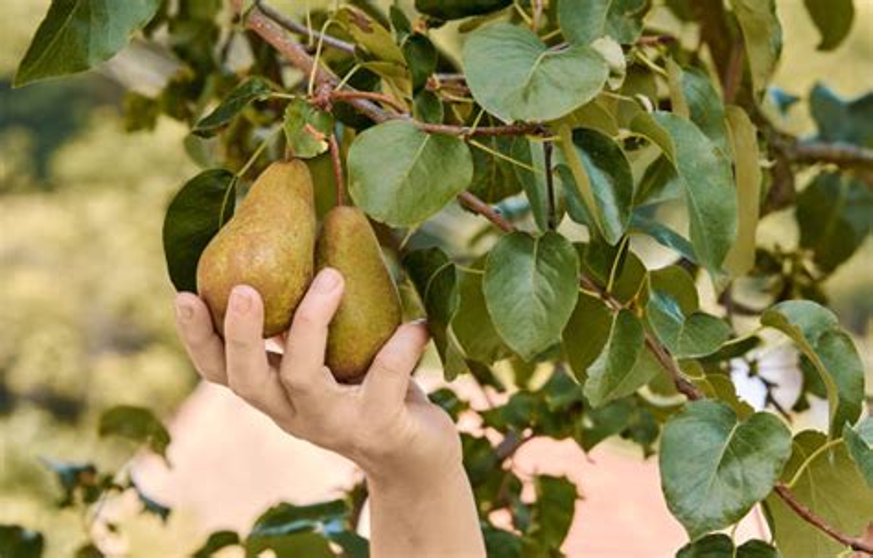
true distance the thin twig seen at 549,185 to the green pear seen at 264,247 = 16 cm.
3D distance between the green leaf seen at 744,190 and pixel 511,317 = 24 cm.
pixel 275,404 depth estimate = 152 cm.
